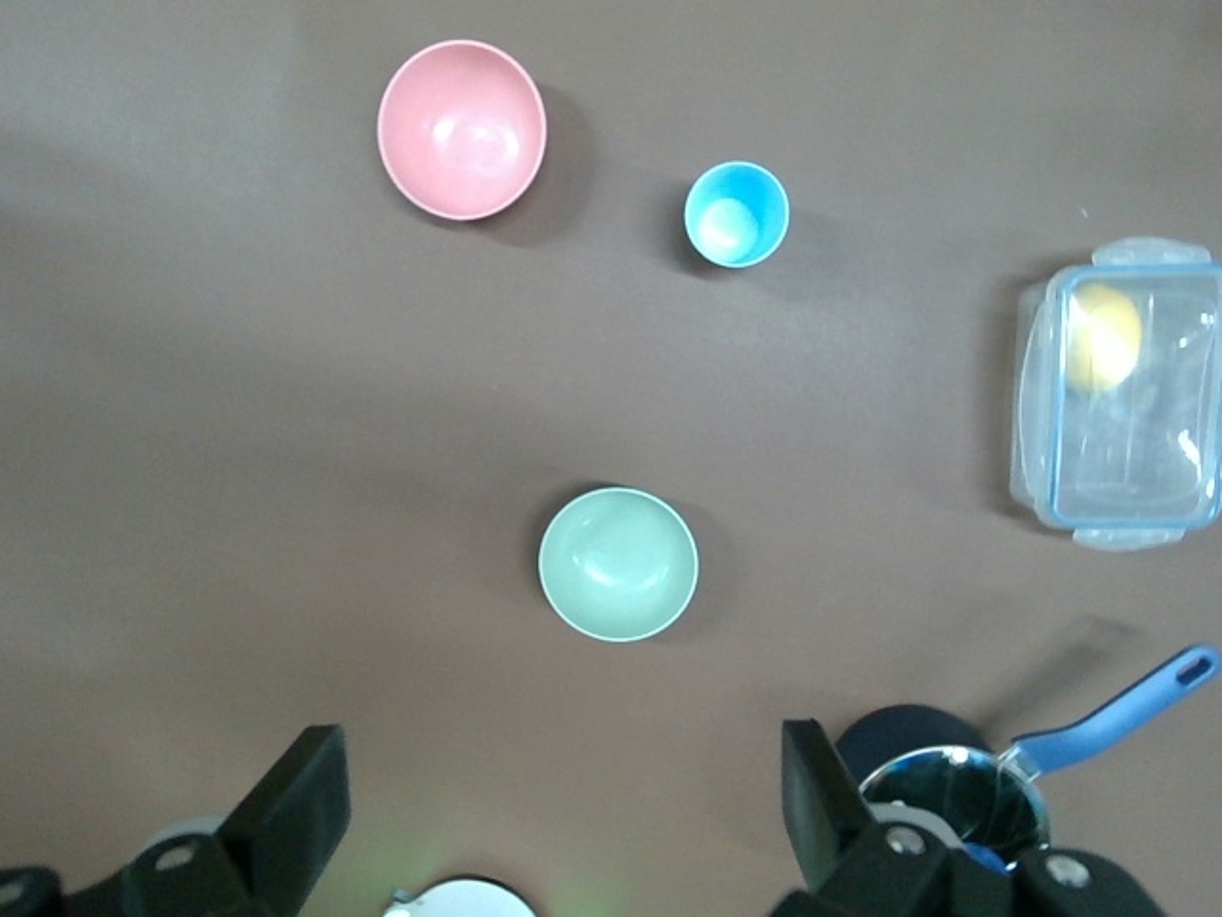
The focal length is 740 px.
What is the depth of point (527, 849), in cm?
73.2
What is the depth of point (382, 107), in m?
0.59
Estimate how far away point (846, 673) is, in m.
0.68
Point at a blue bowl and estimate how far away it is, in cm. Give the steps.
Pixel: (736, 214)
Edges: (737, 163), (737, 266)
Size in pixels = 266 - 163 = 103 px
True size ~ 8.2 cm
Distance from the camera = focal length * true size / size in pixels = 740 * 8.2 / 103 = 58.9 cm
